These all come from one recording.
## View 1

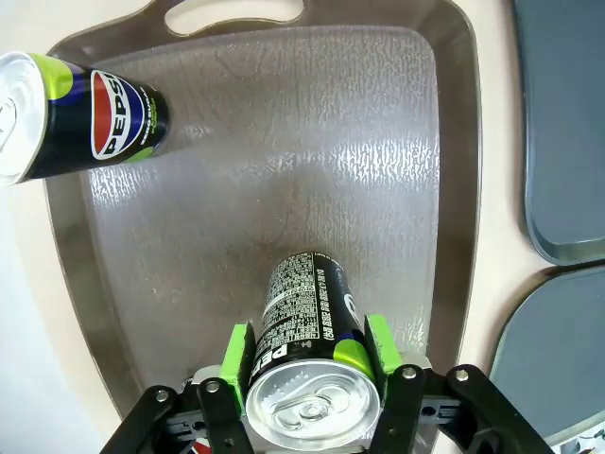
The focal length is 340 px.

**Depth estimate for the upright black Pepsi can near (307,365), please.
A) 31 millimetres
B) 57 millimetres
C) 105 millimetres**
C) 105 millimetres

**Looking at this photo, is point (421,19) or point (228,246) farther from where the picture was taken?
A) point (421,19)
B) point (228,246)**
B) point (228,246)

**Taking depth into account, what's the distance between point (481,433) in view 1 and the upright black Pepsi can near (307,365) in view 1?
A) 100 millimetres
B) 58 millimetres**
B) 58 millimetres

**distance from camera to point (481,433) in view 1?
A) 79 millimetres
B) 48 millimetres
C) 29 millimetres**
A) 79 millimetres

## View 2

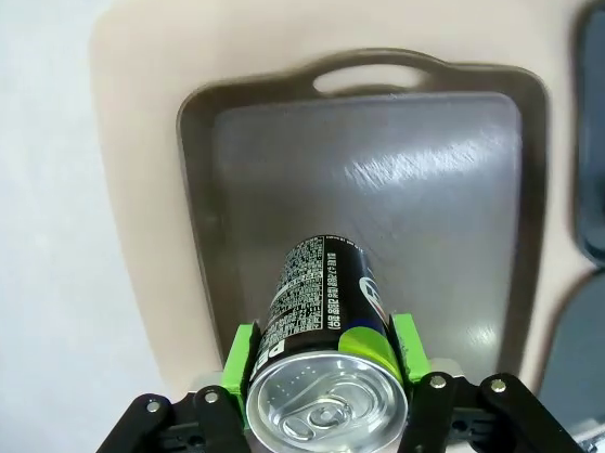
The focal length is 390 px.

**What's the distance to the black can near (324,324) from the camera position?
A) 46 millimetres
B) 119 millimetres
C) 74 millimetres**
B) 119 millimetres

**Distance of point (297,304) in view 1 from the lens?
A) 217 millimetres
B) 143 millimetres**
B) 143 millimetres

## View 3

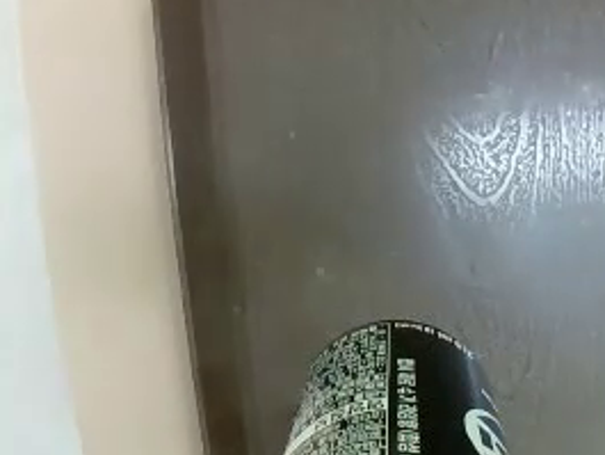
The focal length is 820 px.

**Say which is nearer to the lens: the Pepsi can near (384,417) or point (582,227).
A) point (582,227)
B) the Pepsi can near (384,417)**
B) the Pepsi can near (384,417)

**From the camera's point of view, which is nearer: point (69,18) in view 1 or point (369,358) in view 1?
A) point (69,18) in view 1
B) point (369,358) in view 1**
B) point (369,358) in view 1

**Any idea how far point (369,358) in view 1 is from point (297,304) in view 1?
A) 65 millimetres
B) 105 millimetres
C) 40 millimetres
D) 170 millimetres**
C) 40 millimetres

